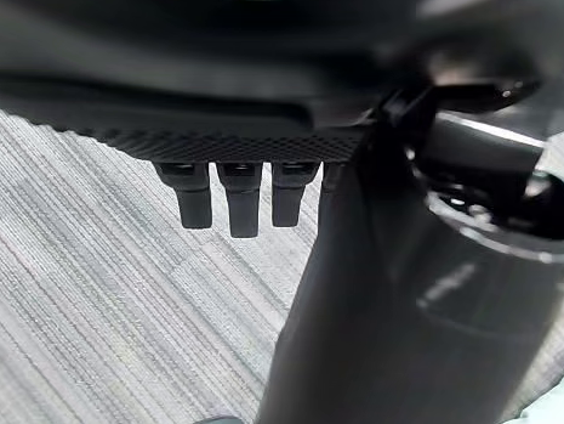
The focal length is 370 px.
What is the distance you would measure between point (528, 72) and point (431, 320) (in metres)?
0.046

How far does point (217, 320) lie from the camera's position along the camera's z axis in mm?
564

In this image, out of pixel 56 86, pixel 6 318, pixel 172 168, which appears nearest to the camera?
pixel 56 86

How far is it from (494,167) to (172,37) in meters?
0.058

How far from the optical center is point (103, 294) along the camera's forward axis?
54.6 cm

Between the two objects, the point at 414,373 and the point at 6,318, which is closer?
the point at 414,373

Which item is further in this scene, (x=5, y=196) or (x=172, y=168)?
(x=5, y=196)

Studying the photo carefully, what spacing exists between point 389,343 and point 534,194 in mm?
39

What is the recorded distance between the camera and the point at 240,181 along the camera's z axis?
0.454 ft

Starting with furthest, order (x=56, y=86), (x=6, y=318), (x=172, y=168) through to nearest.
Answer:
(x=6, y=318) > (x=172, y=168) > (x=56, y=86)

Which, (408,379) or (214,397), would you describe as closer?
(408,379)

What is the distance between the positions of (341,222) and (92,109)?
2.08 inches

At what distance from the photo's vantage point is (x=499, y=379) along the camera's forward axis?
0.072 metres

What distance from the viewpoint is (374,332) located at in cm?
7.5

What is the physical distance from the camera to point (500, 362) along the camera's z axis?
0.069 meters

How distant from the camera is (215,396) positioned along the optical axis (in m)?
0.540

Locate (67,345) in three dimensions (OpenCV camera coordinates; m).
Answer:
(-0.302, 0.188, 0.523)

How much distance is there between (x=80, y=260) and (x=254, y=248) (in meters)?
0.260

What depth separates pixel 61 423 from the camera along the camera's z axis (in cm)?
50.1

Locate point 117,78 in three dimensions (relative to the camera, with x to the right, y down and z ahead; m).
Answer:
(-0.027, -0.022, 0.059)

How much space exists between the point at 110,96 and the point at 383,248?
2.21 inches

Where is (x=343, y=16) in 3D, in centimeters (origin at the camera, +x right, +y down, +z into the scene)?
(0.9, -2.7, 5.0)

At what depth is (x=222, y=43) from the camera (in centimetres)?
5.4
